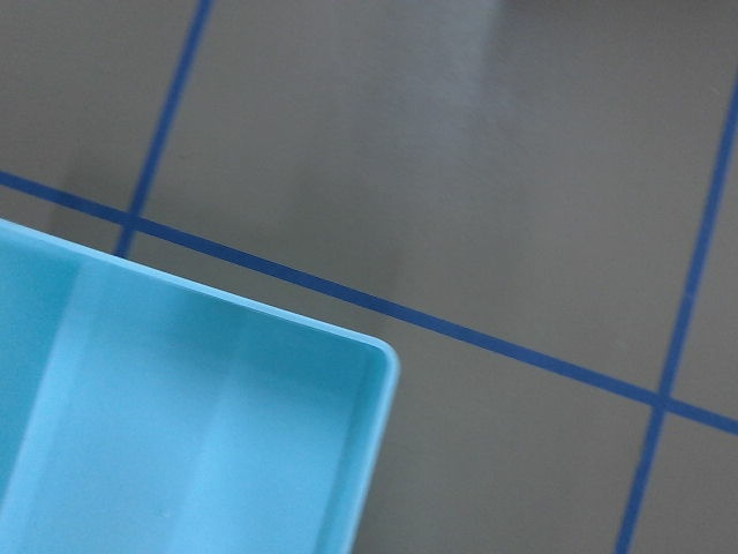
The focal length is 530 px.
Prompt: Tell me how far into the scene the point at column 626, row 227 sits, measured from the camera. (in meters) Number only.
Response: 0.395

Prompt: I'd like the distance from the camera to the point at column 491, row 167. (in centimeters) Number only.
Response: 39.9

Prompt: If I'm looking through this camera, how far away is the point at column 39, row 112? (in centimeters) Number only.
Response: 40.4

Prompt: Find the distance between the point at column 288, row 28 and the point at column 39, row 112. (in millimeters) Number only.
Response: 200

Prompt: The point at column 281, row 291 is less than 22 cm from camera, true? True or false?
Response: False.

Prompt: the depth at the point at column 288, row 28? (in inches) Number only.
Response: 16.1

